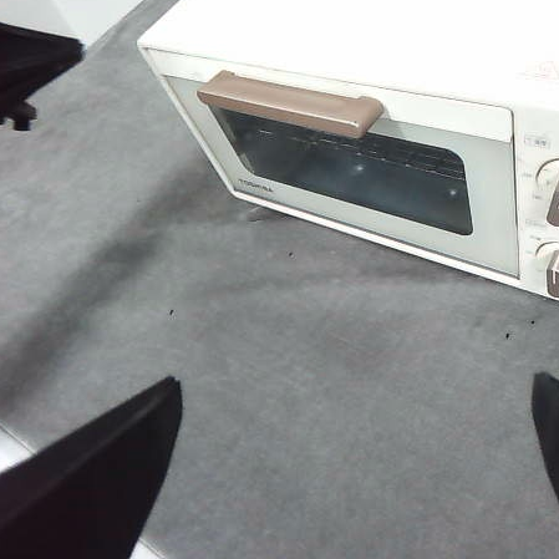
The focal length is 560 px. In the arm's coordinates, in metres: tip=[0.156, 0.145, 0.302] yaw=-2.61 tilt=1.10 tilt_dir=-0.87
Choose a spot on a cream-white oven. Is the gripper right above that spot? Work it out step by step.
Cream-white oven: pixel (402, 110)
Where the gripper would land: below the picture
Offset right in the picture: about -0.001 m
Offset up in the picture: about 0.229 m
Picture right, in the arm's axes = (cos(yaw), sin(yaw)) = (cos(-2.61), sin(-2.61)) = (-0.862, -0.507)
Picture up, in the arm's axes = (-sin(yaw), cos(yaw)) = (0.507, -0.862)
Move = offset right * picture right + offset up * picture up = -0.001 * (-0.862, -0.507) + 0.229 * (0.507, -0.862) = (0.117, -0.197) m
Target = tip + move = (0.156, 0.145) + (0.117, -0.197) = (0.273, -0.052) m
Length of the move = sqrt(0.117^2 + (-0.197)^2) = 0.229 m
Lined up (within 0.02 m)? 0.229 >= 0.02, so no
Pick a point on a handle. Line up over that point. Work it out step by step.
Handle: pixel (341, 116)
Where the gripper would land: below the picture
Offset right in the picture: about -0.036 m
Offset up in the picture: about 0.224 m
Picture right, in the arm's axes = (cos(yaw), sin(yaw)) = (cos(-2.61), sin(-2.61)) = (-0.862, -0.507)
Picture up, in the arm's axes = (-sin(yaw), cos(yaw)) = (0.507, -0.862)
Move = offset right * picture right + offset up * picture up = -0.036 * (-0.862, -0.507) + 0.224 * (0.507, -0.862) = (0.145, -0.175) m
Target = tip + move = (0.156, 0.145) + (0.145, -0.175) = (0.301, -0.030) m
Length of the move = sqrt(0.145^2 + (-0.175)^2) = 0.227 m
Lined up before the move (within 0.02 m)? 0.227 >= 0.02, so no
